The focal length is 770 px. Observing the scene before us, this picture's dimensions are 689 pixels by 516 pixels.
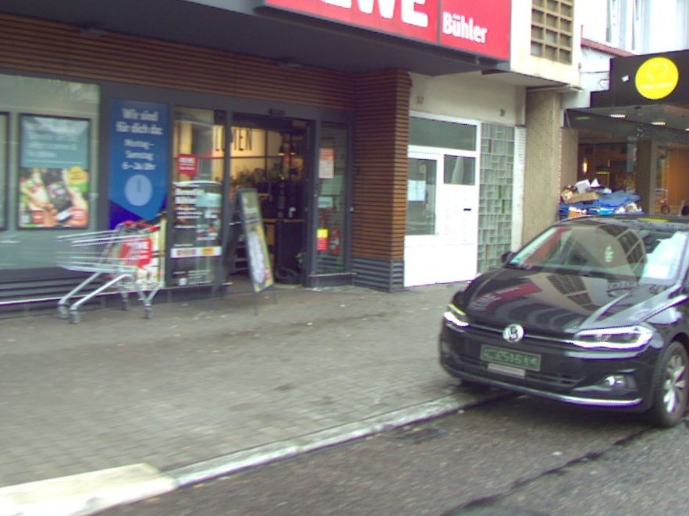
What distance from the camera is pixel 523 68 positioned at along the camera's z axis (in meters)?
12.7

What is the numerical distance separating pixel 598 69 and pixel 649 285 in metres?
8.88

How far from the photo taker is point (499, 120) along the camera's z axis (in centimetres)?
1381

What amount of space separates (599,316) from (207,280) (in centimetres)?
561

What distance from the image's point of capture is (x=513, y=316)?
6.03m

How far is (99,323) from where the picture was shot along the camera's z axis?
795 centimetres

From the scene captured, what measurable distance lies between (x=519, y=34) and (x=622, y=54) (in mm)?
4471

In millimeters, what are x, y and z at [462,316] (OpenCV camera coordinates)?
(902, 430, 6340)

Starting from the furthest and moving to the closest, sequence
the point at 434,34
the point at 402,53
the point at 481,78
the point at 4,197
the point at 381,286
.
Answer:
1. the point at 481,78
2. the point at 381,286
3. the point at 402,53
4. the point at 434,34
5. the point at 4,197

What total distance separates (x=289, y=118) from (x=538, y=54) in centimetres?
432

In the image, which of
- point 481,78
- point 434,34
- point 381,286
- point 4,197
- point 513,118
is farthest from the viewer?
point 513,118

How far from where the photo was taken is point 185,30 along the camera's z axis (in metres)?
8.86

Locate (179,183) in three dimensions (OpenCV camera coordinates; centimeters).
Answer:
(-208, -90, 954)

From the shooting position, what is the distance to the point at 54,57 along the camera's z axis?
8077 millimetres

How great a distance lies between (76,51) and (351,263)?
5383 mm

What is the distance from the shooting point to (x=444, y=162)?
12.7 meters

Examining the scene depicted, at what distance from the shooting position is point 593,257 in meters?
8.05

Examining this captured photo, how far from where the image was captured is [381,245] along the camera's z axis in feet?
38.3

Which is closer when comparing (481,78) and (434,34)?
(434,34)

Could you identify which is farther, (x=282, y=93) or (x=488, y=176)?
(x=488, y=176)

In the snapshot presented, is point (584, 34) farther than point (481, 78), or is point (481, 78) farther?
point (584, 34)

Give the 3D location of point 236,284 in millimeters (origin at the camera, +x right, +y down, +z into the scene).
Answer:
(-1597, 369, 11324)

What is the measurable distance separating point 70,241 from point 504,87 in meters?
8.66
